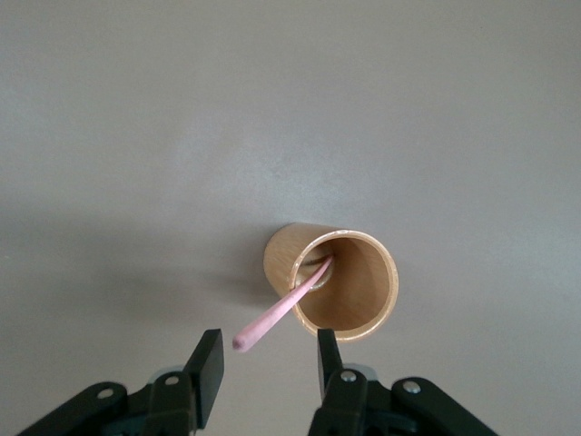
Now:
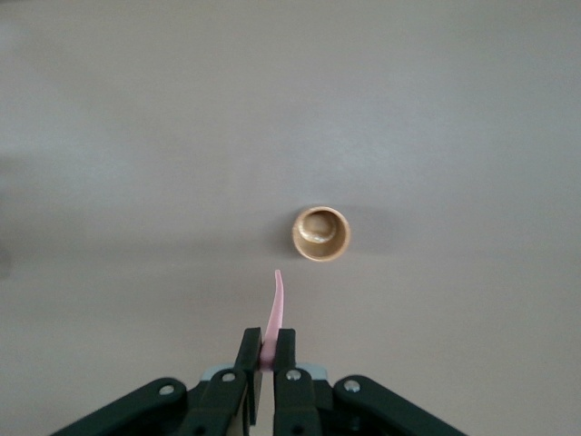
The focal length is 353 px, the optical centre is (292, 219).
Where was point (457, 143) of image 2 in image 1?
[524, 202]
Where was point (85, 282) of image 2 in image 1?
out of view
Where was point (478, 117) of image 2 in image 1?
[556, 176]
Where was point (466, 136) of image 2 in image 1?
[535, 196]
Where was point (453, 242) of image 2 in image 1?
[481, 340]
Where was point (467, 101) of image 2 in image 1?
[549, 149]
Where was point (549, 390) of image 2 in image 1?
out of view
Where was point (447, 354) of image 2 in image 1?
out of view
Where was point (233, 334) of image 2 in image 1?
hidden
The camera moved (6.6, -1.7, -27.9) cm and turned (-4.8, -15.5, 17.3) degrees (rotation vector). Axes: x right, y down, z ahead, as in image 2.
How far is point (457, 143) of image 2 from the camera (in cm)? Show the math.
In image 1: (524, 202)
Lens distortion: small
With the camera's turn undone = (524, 202) rotated by (4.8, 15.5, -17.3) degrees = (673, 59)
Parallax in x = 673 − 457 = 216 px
Pixels from centre = 673 − 292 = 381 px
Depth = (focal length × move right − pixels from centre × move ahead) ÷ parallax = (353 × 6.6 − 381 × (-27.9)) ÷ 216 = (2329.8 − (-10629.9)) ÷ 216 = 12959.7 ÷ 216 = 60.0 cm
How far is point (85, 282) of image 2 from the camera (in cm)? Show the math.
In image 1: out of view, so can't triangulate
Depth ≈ 65.3 cm
